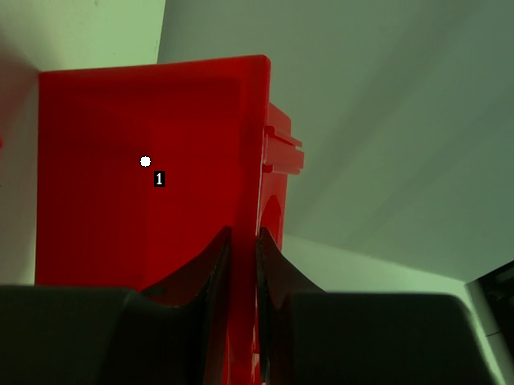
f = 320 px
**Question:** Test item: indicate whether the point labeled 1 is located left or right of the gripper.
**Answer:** Left.

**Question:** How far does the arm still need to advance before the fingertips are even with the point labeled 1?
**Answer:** Approx. 4.3 cm.

